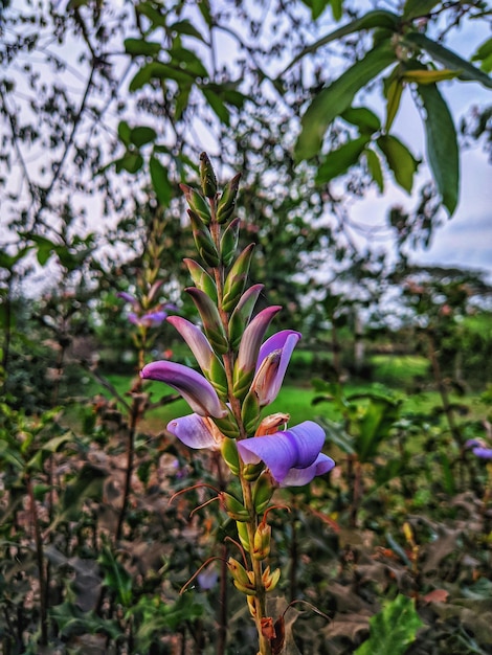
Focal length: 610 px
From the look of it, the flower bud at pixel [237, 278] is 0.215 meters from the camera.
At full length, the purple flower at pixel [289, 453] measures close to 0.030 meters.
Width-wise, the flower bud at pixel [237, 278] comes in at 0.007 meters.
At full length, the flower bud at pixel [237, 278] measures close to 0.026 meters.
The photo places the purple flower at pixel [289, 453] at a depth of 0.189 meters.
